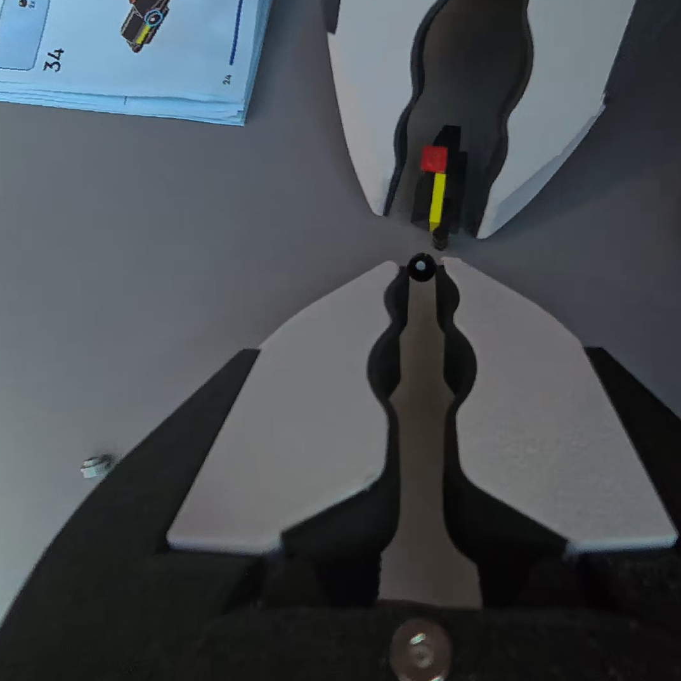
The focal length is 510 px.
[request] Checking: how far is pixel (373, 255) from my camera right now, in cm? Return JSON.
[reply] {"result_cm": 17.7}
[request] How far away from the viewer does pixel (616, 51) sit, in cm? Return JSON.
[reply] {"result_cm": 11.6}
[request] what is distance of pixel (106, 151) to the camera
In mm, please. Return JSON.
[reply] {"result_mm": 202}
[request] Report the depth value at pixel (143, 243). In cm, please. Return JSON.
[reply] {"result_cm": 19.3}
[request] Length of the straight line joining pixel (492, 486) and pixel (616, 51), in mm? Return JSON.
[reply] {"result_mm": 117}
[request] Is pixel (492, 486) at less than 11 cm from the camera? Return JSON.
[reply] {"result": true}
